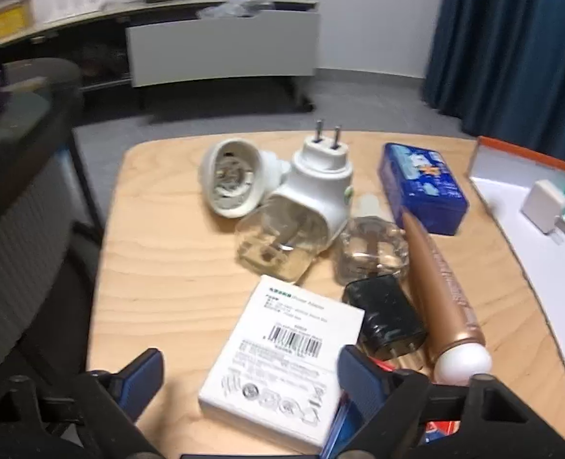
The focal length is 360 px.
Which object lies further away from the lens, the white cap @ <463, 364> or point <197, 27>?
Point <197, 27>.

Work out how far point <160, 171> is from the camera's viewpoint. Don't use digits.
Thirty-one centimetres.

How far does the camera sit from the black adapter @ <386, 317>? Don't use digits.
Eighteen centimetres.

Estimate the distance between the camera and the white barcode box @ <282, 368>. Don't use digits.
Fifteen centimetres.

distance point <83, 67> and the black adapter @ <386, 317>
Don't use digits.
One hundred thirty centimetres.

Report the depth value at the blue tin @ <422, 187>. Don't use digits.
Twenty-six centimetres.

